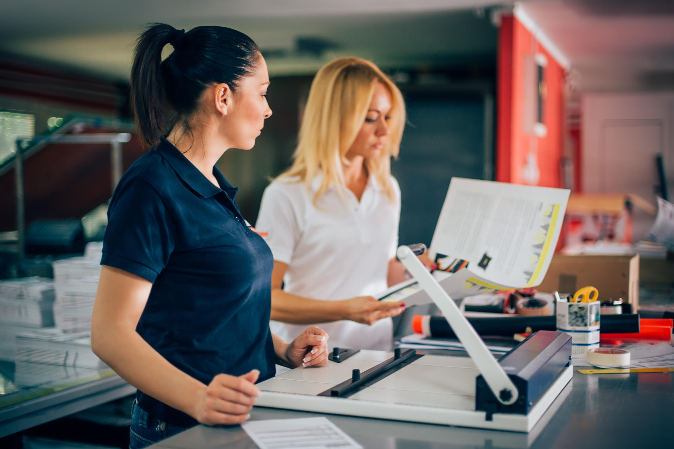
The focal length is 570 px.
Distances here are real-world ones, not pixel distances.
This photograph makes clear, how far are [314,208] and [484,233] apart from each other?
2.02ft

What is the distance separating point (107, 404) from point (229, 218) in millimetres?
1632

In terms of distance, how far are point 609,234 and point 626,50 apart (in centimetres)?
252

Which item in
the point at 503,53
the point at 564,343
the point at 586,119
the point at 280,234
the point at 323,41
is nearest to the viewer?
the point at 564,343

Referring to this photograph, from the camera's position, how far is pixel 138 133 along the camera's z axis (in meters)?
1.09

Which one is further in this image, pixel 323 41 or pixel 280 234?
pixel 323 41

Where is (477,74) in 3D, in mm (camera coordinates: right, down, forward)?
(1816, -1930, 7324)

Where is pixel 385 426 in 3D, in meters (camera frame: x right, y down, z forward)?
(0.07, 0.31, 0.88)

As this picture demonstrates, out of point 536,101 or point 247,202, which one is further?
point 247,202

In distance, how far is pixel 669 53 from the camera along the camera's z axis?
6586 millimetres

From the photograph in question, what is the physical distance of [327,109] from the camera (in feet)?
6.29

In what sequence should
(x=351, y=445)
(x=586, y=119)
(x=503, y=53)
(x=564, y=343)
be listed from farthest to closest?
(x=586, y=119) → (x=503, y=53) → (x=564, y=343) → (x=351, y=445)

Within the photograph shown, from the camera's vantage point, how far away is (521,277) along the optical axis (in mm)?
1249

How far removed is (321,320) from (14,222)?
1.90 metres

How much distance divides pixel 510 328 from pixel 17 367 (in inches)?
68.9

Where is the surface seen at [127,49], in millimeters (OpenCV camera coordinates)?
(-437, -365, 1186)

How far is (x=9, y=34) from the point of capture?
5930 mm

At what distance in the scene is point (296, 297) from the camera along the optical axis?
1.74 metres

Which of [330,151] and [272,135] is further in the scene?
[272,135]

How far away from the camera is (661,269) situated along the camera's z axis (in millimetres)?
2982

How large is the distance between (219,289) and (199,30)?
513 millimetres

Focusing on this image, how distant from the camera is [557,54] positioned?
668 centimetres

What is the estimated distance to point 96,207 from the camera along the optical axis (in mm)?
5477
